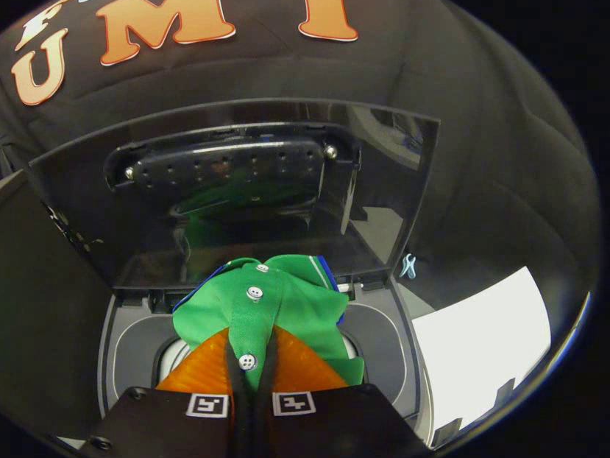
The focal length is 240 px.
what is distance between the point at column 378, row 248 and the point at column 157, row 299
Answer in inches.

11.3 inches

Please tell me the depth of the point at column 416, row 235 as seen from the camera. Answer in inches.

42.0 inches

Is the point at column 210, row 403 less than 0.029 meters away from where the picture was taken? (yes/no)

No

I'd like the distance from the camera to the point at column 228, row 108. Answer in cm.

13.3 centimeters

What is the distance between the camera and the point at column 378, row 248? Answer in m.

0.281 meters

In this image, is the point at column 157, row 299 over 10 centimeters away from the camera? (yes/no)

Yes

